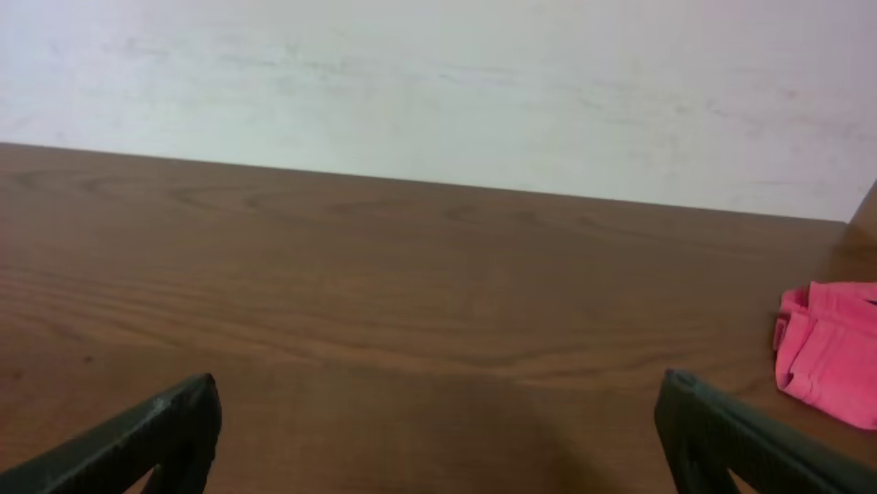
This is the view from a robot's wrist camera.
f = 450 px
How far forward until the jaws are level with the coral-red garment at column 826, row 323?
About 23.1 cm
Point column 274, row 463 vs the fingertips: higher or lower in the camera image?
Lower
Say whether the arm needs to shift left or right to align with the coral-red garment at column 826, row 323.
Right
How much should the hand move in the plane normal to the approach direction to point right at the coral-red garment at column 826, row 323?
Right 31.8 cm, down 13.6 cm
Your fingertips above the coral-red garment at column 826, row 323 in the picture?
No
